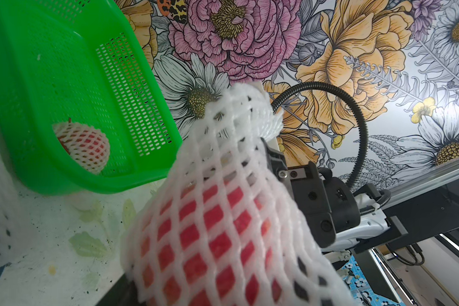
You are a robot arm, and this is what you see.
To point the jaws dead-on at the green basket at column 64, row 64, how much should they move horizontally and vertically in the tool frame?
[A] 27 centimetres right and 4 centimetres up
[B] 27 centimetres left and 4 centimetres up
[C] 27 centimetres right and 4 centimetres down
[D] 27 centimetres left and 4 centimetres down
B
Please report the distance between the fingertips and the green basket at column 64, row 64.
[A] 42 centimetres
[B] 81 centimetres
A
